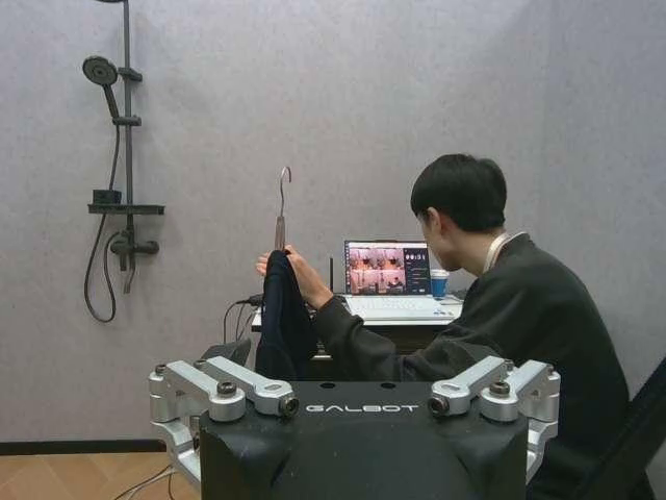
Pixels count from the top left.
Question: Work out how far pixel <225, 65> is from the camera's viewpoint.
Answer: Pixel <225, 65> appears at a camera distance of 1.73 metres.

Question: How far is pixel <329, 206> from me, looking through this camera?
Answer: As far as I can tell, pixel <329, 206> is 1.81 metres from the camera.

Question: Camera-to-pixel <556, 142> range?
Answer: From where the picture was taken, pixel <556, 142> is about 1.74 metres away.

